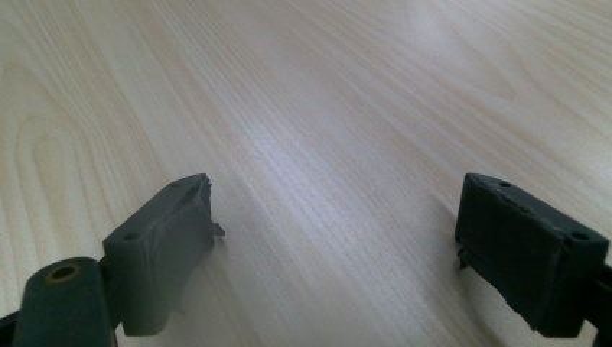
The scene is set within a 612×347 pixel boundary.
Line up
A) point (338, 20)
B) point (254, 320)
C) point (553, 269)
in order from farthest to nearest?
point (338, 20), point (254, 320), point (553, 269)

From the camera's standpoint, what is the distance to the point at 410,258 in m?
0.100

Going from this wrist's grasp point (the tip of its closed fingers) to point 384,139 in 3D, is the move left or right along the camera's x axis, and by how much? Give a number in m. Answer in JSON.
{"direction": "right", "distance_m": 0.022}

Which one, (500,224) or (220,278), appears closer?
(500,224)

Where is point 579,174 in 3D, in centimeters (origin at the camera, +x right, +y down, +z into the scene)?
(10.0, 0.0, 11.4)

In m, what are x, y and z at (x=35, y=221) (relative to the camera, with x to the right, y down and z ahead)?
(-0.093, 0.017, 0.107)

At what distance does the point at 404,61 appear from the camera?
0.142 metres

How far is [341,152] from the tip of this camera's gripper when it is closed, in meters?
0.016

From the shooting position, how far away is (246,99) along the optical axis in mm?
132

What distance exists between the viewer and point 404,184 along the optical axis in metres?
0.112

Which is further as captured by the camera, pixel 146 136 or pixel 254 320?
pixel 146 136

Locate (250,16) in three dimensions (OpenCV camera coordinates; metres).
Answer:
(-0.028, -0.079, 0.158)

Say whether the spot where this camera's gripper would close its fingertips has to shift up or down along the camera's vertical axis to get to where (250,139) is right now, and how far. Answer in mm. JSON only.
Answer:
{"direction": "up", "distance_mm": 20}

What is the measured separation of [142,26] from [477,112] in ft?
0.530

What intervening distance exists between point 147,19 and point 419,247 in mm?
165

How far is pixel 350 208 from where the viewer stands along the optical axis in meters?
0.108

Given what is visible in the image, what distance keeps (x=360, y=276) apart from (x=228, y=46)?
11.7 centimetres

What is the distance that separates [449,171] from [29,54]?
7.61 inches

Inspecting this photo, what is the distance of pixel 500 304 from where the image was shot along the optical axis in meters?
0.093

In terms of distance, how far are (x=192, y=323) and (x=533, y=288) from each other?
0.086m

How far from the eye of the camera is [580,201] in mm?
109

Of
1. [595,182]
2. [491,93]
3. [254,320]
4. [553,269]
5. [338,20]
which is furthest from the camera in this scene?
[338,20]

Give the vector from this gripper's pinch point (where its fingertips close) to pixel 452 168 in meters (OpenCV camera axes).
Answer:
(0.045, -0.008, 0.003)

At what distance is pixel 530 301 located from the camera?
6.1 cm

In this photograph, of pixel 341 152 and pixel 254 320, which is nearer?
pixel 254 320

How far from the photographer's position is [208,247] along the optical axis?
0.328 feet
